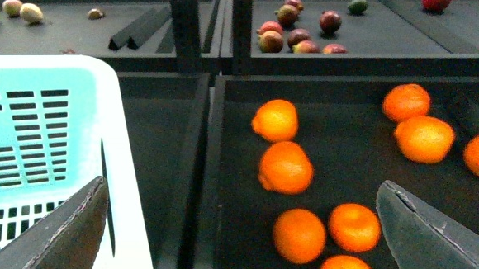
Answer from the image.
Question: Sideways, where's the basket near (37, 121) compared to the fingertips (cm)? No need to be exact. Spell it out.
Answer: left nineteen centimetres

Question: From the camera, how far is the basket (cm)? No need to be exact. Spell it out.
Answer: thirty-three centimetres

